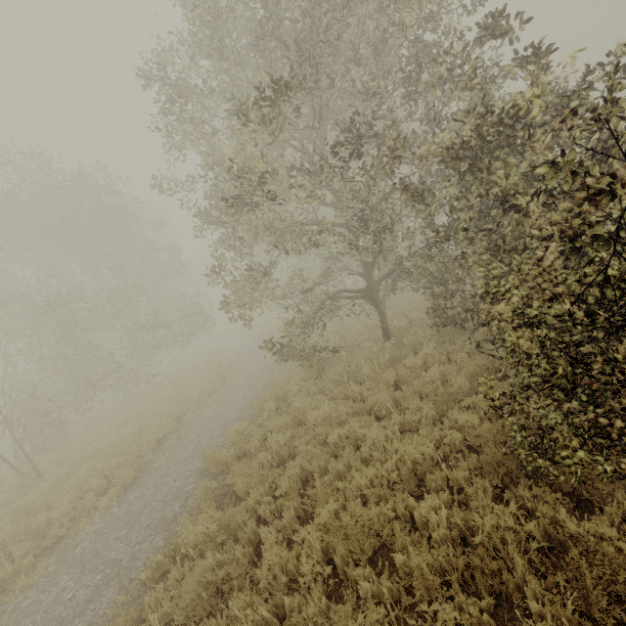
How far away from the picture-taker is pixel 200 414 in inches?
489

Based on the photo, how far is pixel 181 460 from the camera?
30.2ft

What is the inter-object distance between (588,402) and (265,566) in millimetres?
4291

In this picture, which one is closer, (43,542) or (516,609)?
(516,609)

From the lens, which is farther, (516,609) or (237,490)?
(237,490)

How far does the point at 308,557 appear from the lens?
440 centimetres

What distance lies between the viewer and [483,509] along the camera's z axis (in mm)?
3854

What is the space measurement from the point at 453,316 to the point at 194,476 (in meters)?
8.46

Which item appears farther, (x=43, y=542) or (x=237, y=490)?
(x=43, y=542)

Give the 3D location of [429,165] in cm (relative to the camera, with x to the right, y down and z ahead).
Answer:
(227, -286, 608)

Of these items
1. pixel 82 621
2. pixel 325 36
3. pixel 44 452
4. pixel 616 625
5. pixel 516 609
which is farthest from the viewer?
pixel 44 452

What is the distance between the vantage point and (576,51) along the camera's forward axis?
9.21ft

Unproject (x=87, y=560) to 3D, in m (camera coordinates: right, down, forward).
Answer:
(-4.63, 5.10, 6.43)

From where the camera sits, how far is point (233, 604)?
3.92 m

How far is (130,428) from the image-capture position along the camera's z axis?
1217 cm

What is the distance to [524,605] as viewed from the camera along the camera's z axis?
10.6ft

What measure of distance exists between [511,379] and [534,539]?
2051mm

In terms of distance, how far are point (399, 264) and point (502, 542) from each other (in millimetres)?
7619

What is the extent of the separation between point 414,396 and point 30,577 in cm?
901

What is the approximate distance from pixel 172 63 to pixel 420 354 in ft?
33.8

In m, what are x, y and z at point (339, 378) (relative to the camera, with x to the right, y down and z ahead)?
(0.80, 1.93, 9.30)

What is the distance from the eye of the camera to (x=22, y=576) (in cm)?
642

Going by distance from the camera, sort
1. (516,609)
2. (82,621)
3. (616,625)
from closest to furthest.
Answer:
(616,625), (516,609), (82,621)
